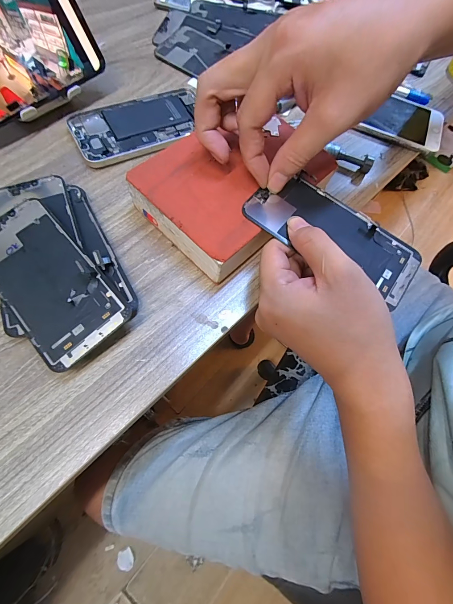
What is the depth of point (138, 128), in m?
0.305
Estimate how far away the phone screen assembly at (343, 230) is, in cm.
24.4
